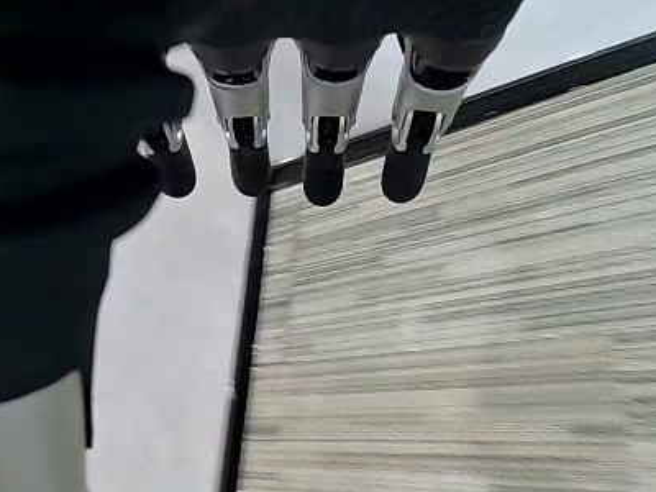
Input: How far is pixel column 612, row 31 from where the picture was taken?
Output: ~748 mm
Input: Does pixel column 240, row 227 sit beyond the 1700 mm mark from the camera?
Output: no
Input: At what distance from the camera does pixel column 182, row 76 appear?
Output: ~69 mm
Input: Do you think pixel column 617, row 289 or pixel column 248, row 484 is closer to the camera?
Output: pixel column 617, row 289
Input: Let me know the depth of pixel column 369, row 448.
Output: ~780 mm
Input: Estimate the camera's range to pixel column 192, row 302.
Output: ~839 mm
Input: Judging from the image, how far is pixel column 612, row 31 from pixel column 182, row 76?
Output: ~820 mm
